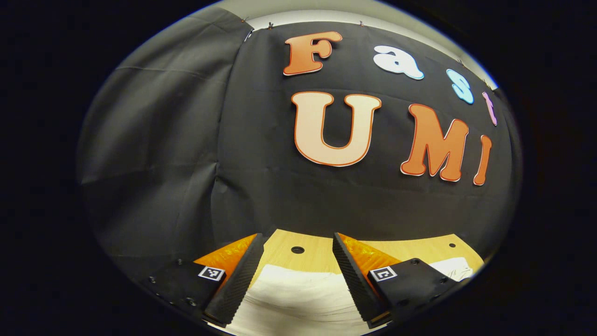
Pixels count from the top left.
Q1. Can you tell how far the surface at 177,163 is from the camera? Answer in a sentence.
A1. The surface at 177,163 lies at roughly 41.8 cm from the camera.

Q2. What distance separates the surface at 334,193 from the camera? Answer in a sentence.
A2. The picture puts the surface at 334,193 at a depth of 57.5 cm.

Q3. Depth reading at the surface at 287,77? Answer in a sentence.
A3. From the viewpoint of this photo, the surface at 287,77 is 52.7 cm away.

